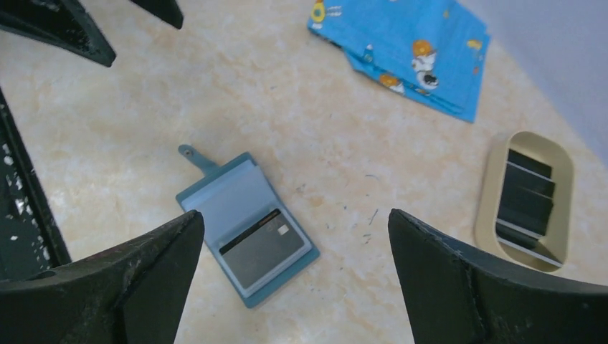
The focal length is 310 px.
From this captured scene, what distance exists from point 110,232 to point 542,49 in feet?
2.20

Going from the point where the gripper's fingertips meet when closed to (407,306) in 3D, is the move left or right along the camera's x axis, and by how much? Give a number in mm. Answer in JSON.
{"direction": "right", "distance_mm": 46}

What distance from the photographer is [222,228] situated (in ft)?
1.18

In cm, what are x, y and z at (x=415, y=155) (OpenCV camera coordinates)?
(15.8, -2.7, 44.0)

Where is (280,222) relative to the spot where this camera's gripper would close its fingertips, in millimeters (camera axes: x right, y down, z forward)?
(-24, 37, 222)

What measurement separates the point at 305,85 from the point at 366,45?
113mm

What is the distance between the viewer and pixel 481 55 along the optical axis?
1.666ft

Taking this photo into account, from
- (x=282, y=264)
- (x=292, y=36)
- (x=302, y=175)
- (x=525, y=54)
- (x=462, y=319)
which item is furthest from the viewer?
(x=525, y=54)

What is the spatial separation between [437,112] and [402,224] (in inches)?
15.31

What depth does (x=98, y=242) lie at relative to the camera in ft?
1.15

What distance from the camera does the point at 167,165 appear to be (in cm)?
38.9

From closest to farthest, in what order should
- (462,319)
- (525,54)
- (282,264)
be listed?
(462,319) < (282,264) < (525,54)

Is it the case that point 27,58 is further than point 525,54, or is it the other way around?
point 525,54

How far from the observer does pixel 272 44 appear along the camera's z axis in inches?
18.39

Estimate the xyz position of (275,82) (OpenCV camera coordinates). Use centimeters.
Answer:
(-4.1, -13.2, 44.7)

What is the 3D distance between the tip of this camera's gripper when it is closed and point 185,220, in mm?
50

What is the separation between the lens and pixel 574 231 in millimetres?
436

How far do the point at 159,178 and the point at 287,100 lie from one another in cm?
19.9

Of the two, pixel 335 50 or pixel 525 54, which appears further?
pixel 525 54

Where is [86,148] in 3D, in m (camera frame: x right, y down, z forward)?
(-0.272, -0.032, 0.382)

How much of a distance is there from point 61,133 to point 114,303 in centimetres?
40.8

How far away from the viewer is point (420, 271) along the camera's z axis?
11.1 centimetres

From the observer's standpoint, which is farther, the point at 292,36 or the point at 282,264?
the point at 292,36

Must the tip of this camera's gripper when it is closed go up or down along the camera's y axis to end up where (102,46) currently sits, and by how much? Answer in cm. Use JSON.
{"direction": "up", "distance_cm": 10.0}

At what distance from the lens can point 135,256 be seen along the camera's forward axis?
0.09 metres

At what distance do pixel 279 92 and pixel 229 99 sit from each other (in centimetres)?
7.1

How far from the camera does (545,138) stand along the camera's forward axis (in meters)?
0.43
